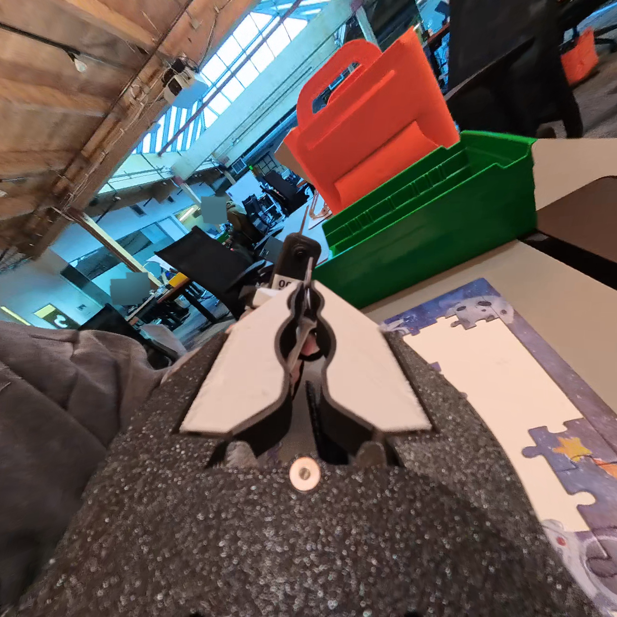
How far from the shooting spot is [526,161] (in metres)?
0.263

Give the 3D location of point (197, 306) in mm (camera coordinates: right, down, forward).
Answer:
(-1494, -28, 3494)

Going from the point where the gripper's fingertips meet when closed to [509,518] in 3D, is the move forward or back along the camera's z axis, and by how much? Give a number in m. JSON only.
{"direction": "back", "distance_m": 0.104}

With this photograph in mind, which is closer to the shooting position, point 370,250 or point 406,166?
point 370,250

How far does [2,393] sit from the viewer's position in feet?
0.909

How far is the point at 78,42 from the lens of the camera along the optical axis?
3.048 meters

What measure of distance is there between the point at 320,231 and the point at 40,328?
784 mm

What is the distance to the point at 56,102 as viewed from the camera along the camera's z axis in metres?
3.186

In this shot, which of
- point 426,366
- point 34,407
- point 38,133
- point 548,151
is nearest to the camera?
point 426,366

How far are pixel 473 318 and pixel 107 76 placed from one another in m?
5.701

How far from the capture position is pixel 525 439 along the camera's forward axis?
175mm

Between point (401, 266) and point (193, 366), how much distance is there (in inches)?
12.87

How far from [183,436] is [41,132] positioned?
5.666m

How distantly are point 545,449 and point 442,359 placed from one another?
102 millimetres

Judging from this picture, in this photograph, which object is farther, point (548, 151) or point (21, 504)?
point (548, 151)

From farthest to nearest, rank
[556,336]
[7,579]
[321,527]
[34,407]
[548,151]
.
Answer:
[548,151] > [34,407] > [7,579] > [556,336] > [321,527]

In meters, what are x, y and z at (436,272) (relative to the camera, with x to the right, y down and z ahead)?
(0.177, -0.050, 0.358)

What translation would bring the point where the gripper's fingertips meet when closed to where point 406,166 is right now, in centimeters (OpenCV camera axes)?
(19.7, -26.8, 36.3)

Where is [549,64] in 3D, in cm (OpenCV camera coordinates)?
(65.0, -65.9, 69.9)

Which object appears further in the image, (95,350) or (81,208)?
(81,208)

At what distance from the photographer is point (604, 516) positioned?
13.4 cm

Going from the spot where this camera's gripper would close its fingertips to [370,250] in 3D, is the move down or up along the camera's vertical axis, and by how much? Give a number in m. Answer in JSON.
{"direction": "up", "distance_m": 0.061}

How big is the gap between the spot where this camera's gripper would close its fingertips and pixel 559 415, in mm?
192

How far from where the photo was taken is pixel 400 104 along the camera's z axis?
0.473m

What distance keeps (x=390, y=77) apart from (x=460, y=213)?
1.086 feet

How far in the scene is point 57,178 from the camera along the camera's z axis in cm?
452.2

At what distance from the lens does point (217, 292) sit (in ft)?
4.102
